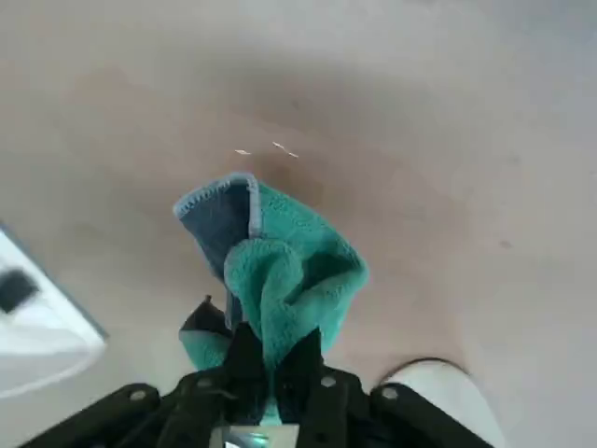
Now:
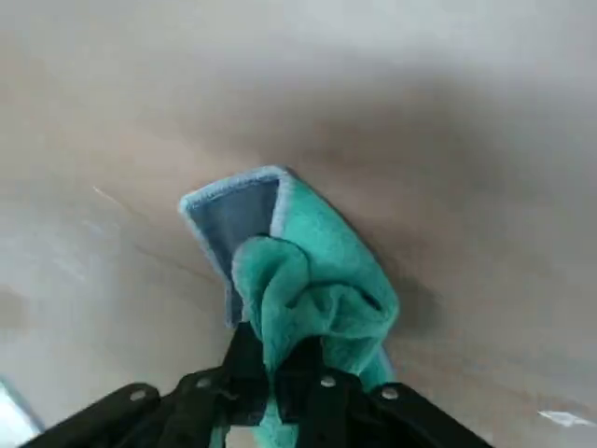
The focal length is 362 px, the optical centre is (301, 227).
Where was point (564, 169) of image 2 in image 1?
[398, 118]
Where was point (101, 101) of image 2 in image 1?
[167, 97]
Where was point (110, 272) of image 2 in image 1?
[165, 200]
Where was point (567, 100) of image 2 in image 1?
[395, 89]
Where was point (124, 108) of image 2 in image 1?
[181, 100]
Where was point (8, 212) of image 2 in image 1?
[92, 169]
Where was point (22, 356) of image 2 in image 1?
[89, 274]
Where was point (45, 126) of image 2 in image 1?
[127, 113]
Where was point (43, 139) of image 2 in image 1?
[125, 121]
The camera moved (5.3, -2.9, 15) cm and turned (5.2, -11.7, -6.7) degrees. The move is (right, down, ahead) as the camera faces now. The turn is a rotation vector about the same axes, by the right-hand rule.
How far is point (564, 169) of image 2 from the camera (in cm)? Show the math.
Same point in image 1: (398, 118)
Lens distortion: small
Corrected for the turn = (398, 118) rotated by (-5.2, 11.7, 6.7) degrees = (491, 163)
Parallax in x = 491 - 564 = -73 px
Pixels from centre = 491 - 301 = 190 px
Depth = (focal length · move right - pixels from centre · move ahead) / parallax = (362 · 5.3 - 190 · 15) / (-73) = (1918.6 - 2850) / (-73) = -931.4 / (-73) = 12.8 cm
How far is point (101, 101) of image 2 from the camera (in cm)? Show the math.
Same point in image 1: (167, 97)
Lens distortion: small
Corrected for the turn = (167, 97) rotated by (-5.2, 11.7, 6.7) degrees = (261, 129)
Parallax in x = 261 - 101 = 160 px
Pixels from centre = 261 - 301 = -40 px
Depth = (focal length · move right - pixels from centre · move ahead) / parallax = (362 · 5.3 - (-40) · 15) / 160 = (1918.6 - (-600)) / 160 = 2518.6 / 160 = 15.7 cm
